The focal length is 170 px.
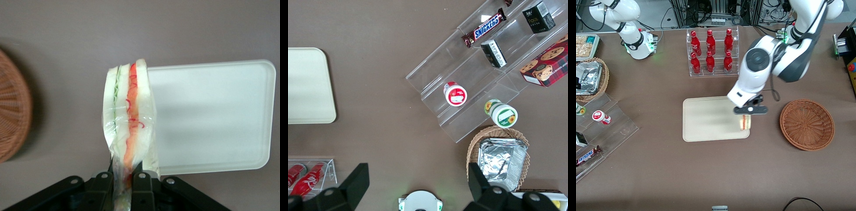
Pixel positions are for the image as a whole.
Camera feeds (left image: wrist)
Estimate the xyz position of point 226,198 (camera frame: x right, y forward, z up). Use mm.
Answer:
(227, 449, -241)

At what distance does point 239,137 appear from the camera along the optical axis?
1.366ft

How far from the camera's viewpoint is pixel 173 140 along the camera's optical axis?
1.369ft

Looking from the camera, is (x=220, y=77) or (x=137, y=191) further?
(x=220, y=77)

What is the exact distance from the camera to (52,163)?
0.43 m

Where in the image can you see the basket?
(11,110)

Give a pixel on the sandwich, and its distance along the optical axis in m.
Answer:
(130, 114), 0.147 m

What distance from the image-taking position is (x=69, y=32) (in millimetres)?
373

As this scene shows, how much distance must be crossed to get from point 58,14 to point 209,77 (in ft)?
1.19

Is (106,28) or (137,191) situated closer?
(137,191)

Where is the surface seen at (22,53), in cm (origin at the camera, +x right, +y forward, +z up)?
(-26.8, 38.1, 12.1)

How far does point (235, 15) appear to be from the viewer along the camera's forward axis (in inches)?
14.45

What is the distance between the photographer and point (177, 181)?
0.11 meters

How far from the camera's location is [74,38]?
376mm

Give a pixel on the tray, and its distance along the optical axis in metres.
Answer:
(214,119), 0.407 metres

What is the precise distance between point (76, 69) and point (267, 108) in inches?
18.06

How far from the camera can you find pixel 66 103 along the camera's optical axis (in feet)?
1.32

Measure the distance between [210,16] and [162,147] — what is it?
31.5 centimetres

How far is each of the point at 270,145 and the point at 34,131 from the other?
0.58m

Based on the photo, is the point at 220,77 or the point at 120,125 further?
the point at 220,77
